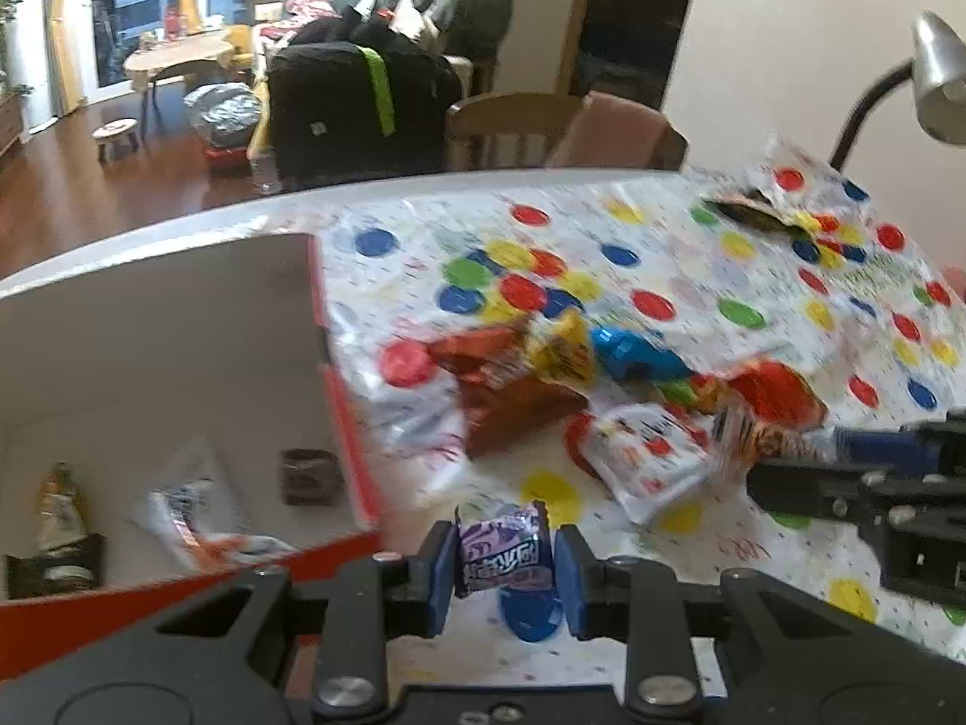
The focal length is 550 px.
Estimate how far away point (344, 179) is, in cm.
178.7
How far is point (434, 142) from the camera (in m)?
1.821
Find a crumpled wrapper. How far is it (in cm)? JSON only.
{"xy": [640, 356], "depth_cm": 37.4}
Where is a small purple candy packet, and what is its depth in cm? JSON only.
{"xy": [499, 556], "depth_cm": 14.3}
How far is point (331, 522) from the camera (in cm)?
28.9
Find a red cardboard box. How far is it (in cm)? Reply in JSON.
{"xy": [346, 416], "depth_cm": 22.5}
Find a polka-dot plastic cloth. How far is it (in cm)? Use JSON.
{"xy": [740, 277], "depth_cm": 55.9}
